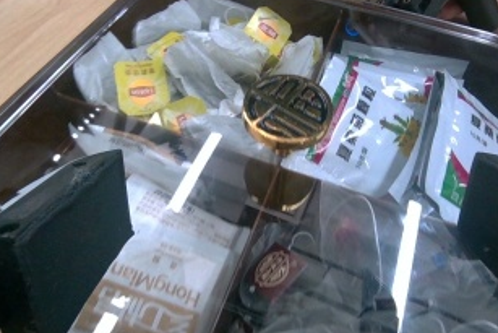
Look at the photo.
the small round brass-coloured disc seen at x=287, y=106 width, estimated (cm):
3.1
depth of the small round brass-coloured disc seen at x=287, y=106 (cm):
12.6
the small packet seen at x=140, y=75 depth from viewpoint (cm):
20.0
